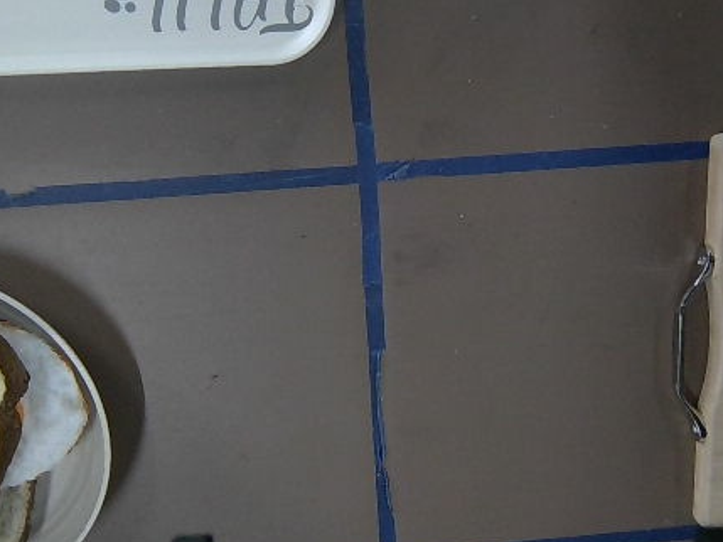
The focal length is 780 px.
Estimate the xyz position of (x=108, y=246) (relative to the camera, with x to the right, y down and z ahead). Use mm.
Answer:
(-135, -13, 425)

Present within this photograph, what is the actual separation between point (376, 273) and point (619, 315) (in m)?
0.141

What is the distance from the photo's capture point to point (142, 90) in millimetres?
405

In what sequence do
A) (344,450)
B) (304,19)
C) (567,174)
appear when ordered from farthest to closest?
1. (344,450)
2. (567,174)
3. (304,19)

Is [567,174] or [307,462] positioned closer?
[567,174]

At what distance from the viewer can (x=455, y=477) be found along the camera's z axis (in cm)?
46.4

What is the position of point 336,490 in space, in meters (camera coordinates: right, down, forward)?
(-0.015, 0.130, 0.464)

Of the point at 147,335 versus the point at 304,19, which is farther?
the point at 147,335

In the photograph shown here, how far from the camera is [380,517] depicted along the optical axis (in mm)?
469

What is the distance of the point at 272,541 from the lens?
0.471m

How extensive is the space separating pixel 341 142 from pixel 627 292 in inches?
7.15

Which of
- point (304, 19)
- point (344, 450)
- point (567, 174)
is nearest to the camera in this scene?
point (304, 19)

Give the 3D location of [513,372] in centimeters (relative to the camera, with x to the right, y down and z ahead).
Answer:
(8.7, 5.9, 44.8)

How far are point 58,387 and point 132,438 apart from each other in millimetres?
56

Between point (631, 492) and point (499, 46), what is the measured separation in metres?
0.275

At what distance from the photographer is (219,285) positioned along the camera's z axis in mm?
431

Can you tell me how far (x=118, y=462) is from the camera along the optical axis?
45.8 centimetres

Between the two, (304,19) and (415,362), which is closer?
(304,19)

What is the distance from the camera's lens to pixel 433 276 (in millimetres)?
433

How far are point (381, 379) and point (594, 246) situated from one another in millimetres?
141

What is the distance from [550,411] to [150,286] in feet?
0.780

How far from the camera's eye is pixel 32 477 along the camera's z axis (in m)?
0.434

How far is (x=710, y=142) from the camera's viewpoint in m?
0.415
